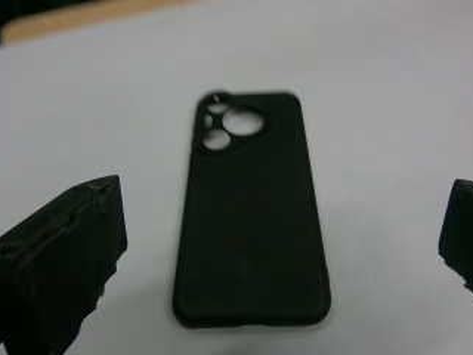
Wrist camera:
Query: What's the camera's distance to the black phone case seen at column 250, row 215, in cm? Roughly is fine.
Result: 18
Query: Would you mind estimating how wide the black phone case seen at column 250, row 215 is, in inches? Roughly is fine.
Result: 3
